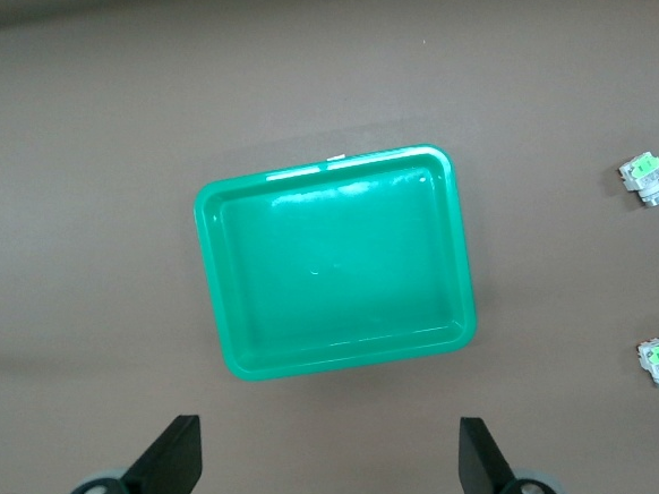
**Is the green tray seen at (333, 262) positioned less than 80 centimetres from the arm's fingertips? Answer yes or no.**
Yes

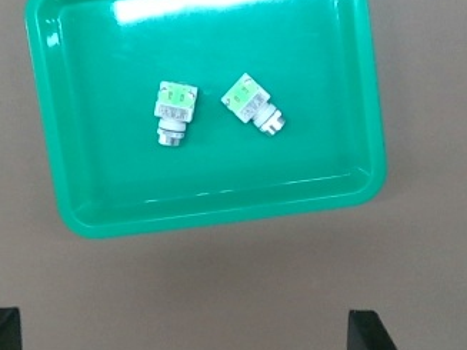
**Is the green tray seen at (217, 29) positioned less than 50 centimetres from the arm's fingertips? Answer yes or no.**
Yes

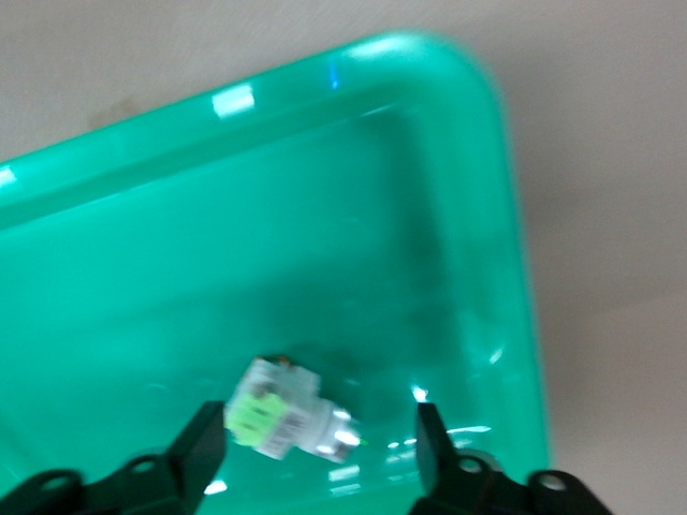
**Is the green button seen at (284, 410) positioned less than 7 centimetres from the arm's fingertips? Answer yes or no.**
Yes

